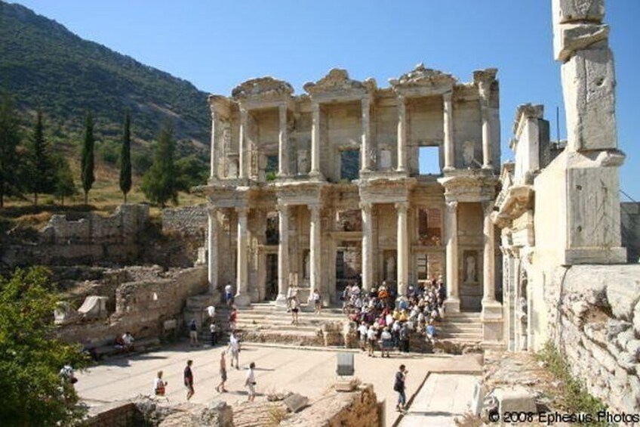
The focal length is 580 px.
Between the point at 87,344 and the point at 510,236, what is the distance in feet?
46.5

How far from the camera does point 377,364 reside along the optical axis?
18625 mm

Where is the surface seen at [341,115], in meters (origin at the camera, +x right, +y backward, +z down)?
(1.02, -27.33, -4.66)

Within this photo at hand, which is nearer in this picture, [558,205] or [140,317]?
[558,205]

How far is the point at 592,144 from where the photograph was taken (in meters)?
7.96

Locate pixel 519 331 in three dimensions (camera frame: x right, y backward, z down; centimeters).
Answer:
(465, -1341, 274)

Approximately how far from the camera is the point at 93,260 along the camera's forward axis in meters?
33.2

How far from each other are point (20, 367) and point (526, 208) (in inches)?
373

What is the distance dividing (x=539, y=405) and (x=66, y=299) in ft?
63.8

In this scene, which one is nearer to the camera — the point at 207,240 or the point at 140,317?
the point at 140,317

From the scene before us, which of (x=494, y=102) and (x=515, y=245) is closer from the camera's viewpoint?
(x=515, y=245)

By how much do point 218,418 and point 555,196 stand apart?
6.05 meters

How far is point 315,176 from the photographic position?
83.9 ft

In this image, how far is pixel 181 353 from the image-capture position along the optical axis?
21250 millimetres

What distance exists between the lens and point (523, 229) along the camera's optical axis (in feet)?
40.0

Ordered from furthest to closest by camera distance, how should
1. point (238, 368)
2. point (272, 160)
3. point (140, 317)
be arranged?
point (272, 160) → point (140, 317) → point (238, 368)

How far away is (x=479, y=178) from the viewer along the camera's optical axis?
23141 millimetres

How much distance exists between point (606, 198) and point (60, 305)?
900 cm

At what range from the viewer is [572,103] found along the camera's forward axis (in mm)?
8125

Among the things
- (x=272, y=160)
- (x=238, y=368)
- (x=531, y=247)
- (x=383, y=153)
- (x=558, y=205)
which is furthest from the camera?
(x=272, y=160)

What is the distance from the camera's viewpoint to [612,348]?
491cm

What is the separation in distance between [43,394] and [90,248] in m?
26.2

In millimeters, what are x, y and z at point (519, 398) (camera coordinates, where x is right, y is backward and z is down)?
(2103, -6066, 1948)
